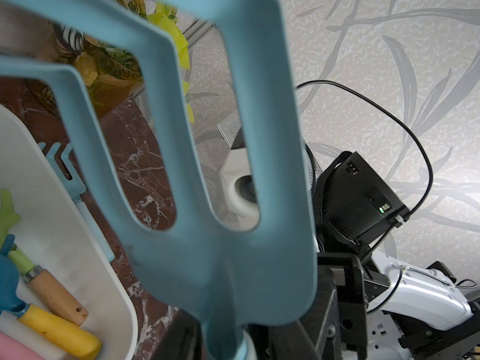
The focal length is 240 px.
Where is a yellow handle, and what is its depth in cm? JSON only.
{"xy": [78, 342], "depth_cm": 28.5}
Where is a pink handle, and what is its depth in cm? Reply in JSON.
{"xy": [14, 358], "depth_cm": 23.8}
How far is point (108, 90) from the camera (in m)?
0.485
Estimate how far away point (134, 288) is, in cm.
41.8
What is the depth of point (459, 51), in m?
0.594
